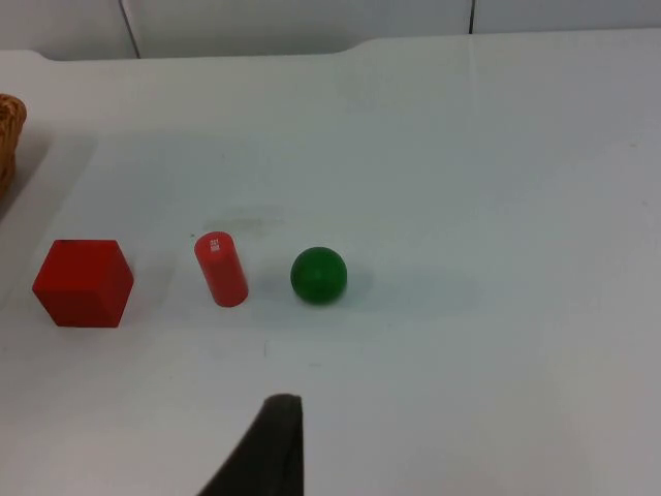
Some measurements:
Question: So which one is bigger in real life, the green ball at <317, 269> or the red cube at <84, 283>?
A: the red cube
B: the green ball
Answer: A: the red cube

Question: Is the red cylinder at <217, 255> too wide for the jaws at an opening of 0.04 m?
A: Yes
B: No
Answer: B: No

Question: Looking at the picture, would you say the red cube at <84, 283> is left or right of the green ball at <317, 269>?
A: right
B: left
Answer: B: left

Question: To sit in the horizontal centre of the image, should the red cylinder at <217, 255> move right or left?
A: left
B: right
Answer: B: right

